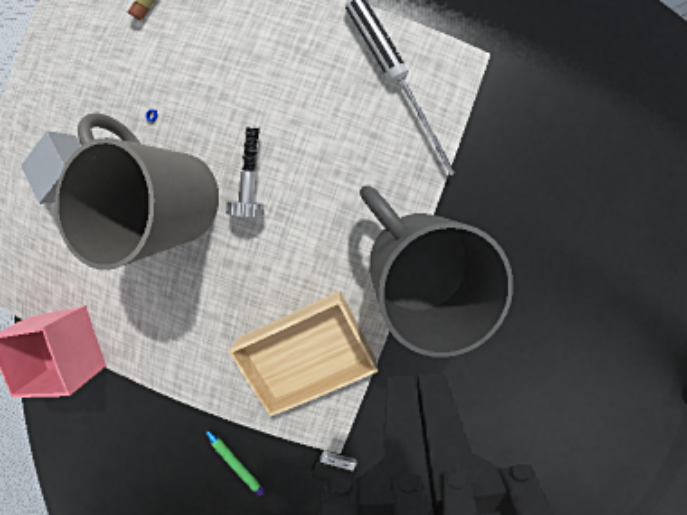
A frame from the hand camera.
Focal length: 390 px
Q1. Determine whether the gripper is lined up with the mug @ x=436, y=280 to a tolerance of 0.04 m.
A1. No.

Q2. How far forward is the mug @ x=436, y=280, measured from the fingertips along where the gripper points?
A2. Roughly 18.6 cm ahead of the tips.

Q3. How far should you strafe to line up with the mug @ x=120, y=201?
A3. Something like 20.5 cm left.

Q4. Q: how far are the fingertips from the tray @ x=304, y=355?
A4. approx 21.2 cm

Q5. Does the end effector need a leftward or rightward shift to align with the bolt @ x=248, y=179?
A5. From what I can see, left.

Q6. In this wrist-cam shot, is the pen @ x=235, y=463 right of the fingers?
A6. No.

